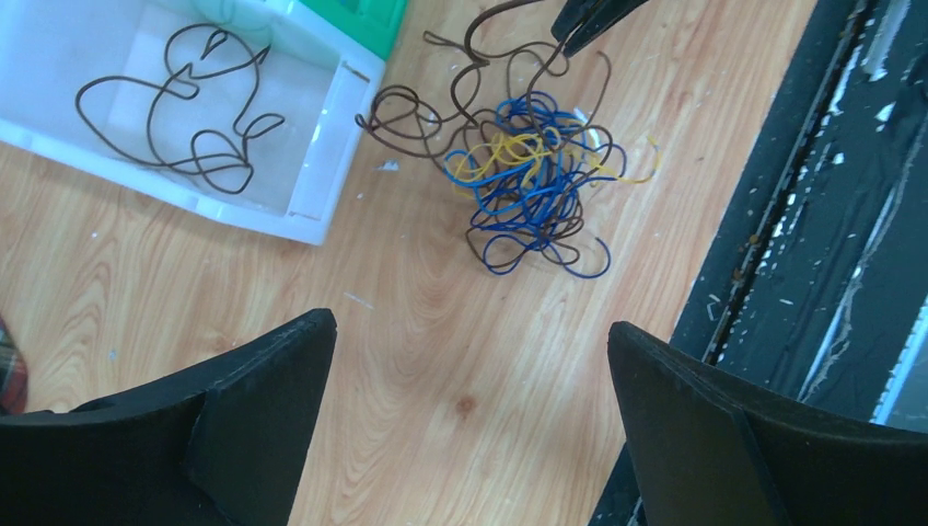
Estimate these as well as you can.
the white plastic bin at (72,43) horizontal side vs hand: left
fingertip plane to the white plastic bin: 0.186m
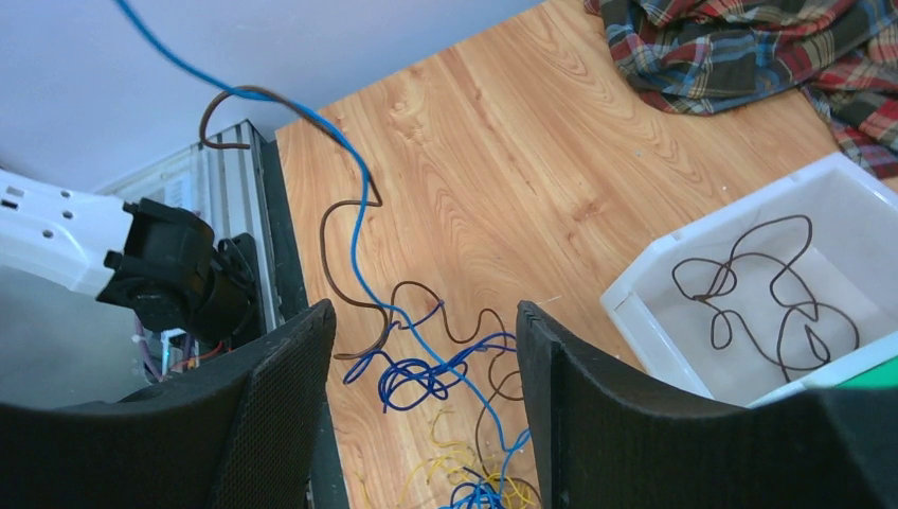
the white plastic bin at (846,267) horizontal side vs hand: right
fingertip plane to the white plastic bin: 0.123m
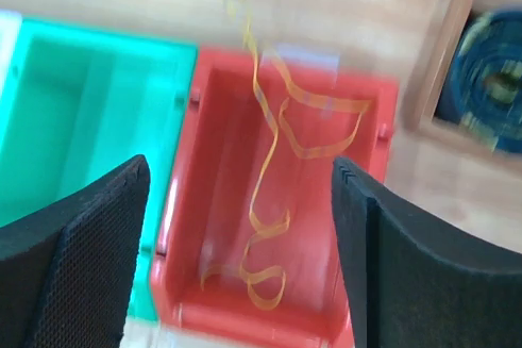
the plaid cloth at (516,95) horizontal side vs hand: right
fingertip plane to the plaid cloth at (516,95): 0.102m
